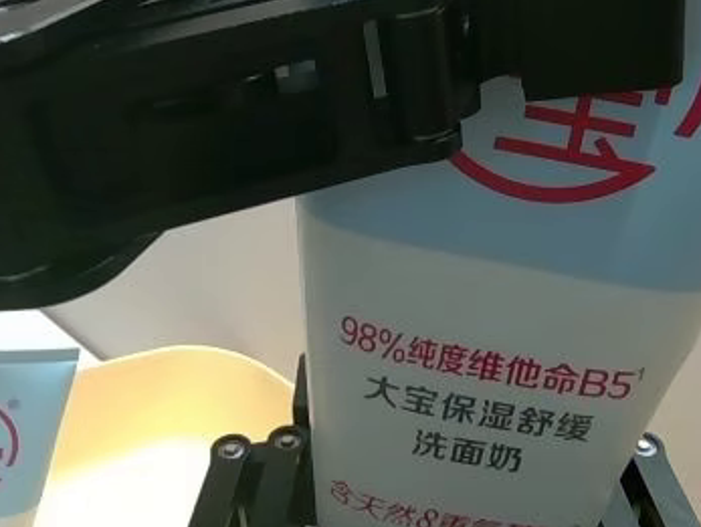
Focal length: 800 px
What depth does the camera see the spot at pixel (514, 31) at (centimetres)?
8.6 cm.

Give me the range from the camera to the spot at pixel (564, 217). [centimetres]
Maybe 10.0 cm.

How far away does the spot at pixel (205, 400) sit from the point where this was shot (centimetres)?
Approximately 53.2 cm.

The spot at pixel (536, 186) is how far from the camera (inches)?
It's roughly 3.9 in from the lens.

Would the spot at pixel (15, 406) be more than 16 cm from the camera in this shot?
Yep.

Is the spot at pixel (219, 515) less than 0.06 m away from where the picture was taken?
Nope.

